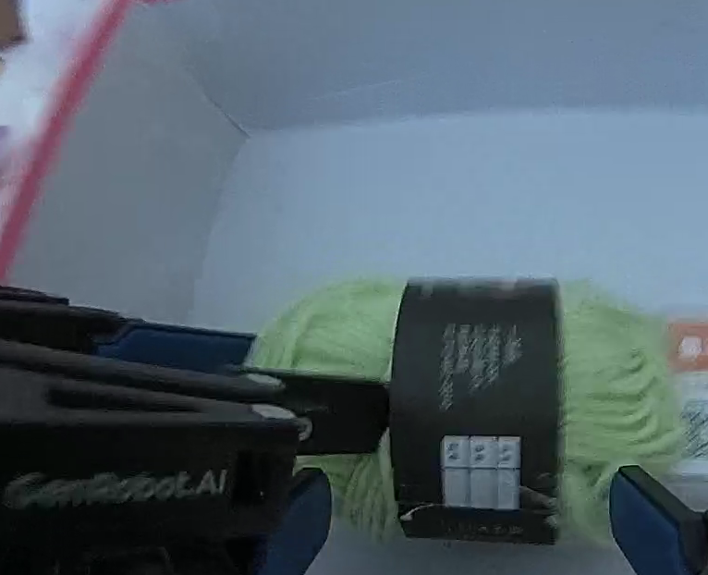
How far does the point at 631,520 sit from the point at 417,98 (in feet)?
0.711

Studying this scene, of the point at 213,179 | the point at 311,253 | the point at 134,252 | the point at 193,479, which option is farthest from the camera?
the point at 213,179

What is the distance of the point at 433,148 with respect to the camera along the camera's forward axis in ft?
0.950

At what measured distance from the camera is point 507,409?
15.7 centimetres

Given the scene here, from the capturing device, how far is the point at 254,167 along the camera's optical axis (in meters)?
0.321

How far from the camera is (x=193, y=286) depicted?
298mm

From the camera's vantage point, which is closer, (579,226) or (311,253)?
(579,226)

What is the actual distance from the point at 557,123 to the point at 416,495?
0.176m

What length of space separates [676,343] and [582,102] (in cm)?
12.5

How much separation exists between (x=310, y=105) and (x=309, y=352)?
160 mm

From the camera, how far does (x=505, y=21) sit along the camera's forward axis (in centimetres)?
23.8

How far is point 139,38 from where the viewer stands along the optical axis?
257 mm

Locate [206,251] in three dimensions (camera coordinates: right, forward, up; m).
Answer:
(-0.067, 0.307, 0.016)

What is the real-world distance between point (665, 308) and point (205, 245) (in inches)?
7.75

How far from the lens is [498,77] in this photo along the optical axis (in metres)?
0.266

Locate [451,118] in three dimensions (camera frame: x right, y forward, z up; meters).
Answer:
(0.041, 0.293, 0.074)

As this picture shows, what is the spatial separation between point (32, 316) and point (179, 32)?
0.160 metres

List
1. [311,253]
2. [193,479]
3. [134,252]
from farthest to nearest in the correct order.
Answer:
1. [311,253]
2. [134,252]
3. [193,479]

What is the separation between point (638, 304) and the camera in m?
0.228

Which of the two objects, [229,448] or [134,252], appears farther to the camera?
[134,252]

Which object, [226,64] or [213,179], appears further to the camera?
[213,179]

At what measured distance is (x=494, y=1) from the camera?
23.0 centimetres

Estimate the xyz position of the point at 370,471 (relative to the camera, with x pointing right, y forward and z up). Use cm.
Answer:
(0.3, 17.1, -4.7)
